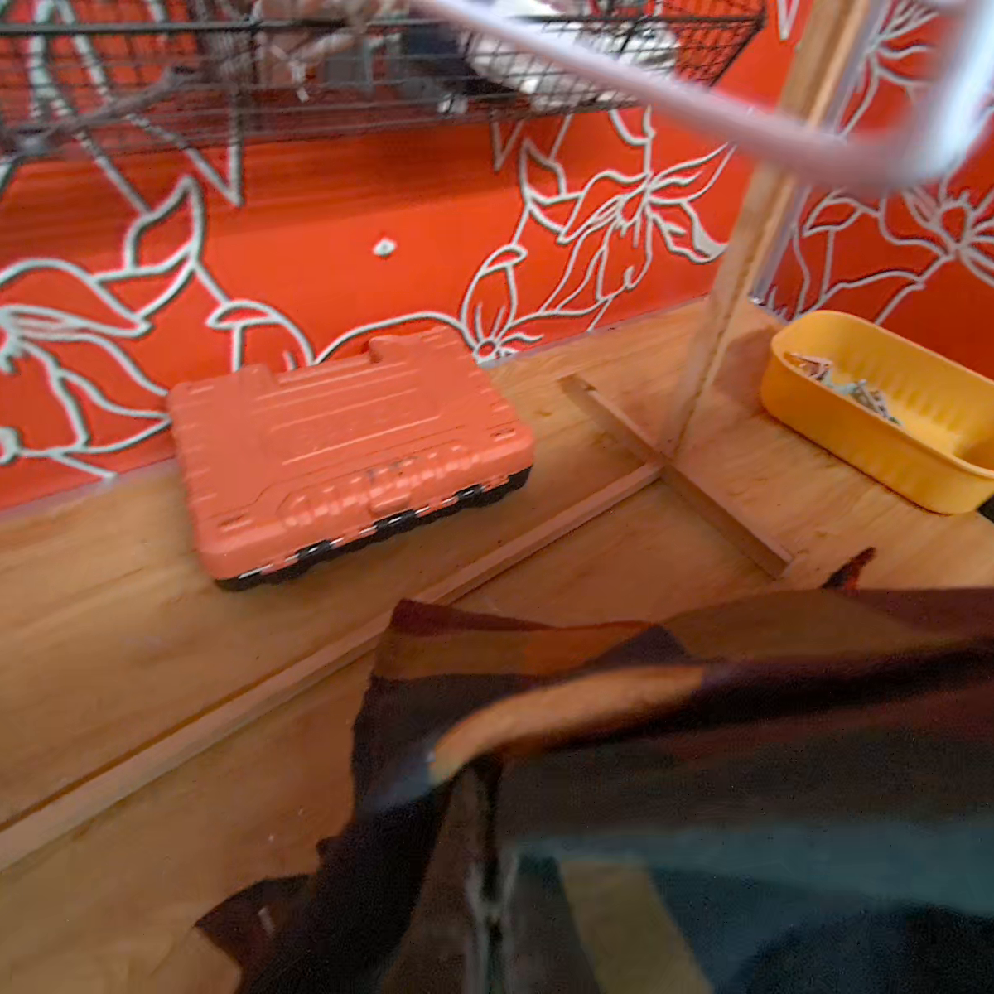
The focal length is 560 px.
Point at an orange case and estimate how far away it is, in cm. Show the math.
Pixel: (320, 453)
Edges: (187, 490), (514, 414)
Size in pixels = √((514 - 187)² + (490 - 414)²) = 336 px
Actual size ≈ 25.9 cm
Distance = focal length × actual size / size in pixels = 560 × 25.9 / 336 = 43.2 cm
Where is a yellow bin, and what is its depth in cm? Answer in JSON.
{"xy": [972, 440], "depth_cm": 59.1}
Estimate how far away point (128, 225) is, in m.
0.399
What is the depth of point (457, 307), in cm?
59.7
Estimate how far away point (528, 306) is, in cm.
65.0
